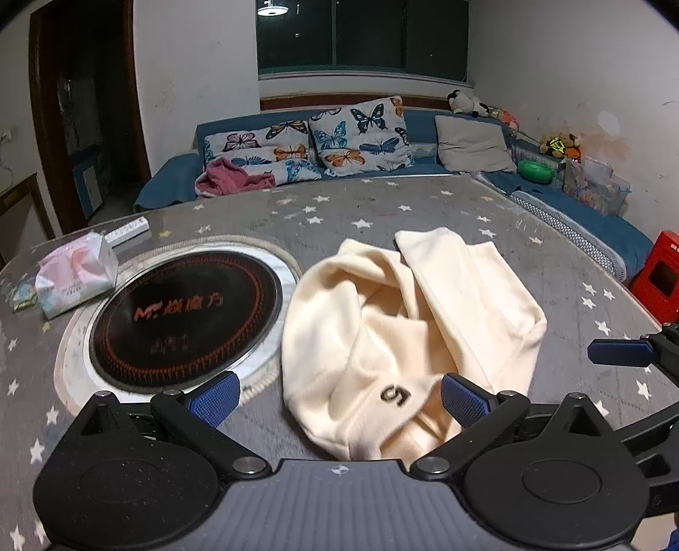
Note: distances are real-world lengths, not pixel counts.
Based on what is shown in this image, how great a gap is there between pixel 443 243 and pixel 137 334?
361 millimetres

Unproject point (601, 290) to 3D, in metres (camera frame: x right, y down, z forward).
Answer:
(0.365, -0.012, 0.334)

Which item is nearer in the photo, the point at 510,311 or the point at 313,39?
the point at 510,311

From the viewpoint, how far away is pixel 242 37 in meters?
1.344

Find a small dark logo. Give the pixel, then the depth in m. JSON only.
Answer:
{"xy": [395, 395], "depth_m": 0.189}

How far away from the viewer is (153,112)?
1446 millimetres

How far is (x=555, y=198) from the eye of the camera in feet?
4.905

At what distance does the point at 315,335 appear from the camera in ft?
0.788

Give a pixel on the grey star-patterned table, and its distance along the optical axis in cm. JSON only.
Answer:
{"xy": [382, 212], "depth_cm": 49.5}

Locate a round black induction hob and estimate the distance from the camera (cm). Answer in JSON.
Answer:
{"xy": [187, 314], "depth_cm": 31.2}

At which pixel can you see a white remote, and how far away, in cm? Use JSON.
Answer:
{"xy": [127, 231], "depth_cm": 44.8}

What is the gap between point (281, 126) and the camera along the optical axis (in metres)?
1.608

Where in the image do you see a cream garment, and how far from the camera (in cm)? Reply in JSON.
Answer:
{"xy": [408, 321], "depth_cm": 24.7}

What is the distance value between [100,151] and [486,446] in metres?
3.933

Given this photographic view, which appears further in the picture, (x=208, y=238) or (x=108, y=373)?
(x=208, y=238)

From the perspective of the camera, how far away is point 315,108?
6.199 feet

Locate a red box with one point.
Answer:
[662, 275]

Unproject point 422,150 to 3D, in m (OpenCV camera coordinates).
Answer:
(0.549, -1.013, 1.943)

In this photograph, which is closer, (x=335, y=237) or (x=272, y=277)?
(x=272, y=277)

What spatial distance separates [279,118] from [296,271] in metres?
1.670

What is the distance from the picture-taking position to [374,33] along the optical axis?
201.9 cm

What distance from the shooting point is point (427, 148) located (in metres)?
1.944

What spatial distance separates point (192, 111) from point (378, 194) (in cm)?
169.6
